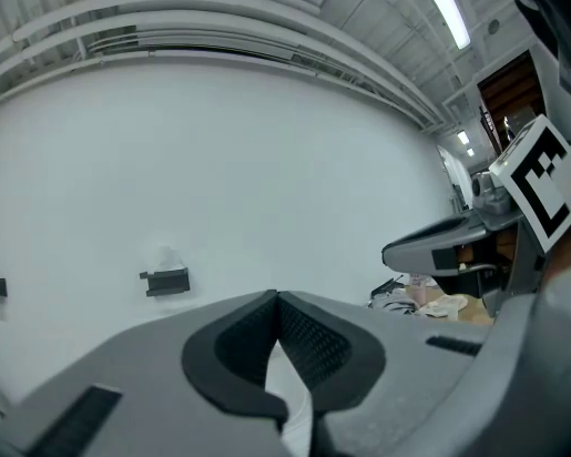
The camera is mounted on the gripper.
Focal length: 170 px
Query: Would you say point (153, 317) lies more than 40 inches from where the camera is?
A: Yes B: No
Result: B
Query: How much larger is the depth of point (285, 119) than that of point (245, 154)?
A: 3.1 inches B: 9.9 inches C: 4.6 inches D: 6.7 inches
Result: D
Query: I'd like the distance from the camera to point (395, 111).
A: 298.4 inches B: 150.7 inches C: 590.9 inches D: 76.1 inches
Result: D
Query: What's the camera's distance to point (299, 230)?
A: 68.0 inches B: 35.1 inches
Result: B
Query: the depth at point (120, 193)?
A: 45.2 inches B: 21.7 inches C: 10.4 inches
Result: B
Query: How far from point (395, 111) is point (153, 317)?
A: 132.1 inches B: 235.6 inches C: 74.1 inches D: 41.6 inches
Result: A
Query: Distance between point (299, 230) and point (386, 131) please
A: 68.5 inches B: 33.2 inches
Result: A
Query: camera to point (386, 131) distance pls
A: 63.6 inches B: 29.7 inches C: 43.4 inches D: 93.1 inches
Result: A
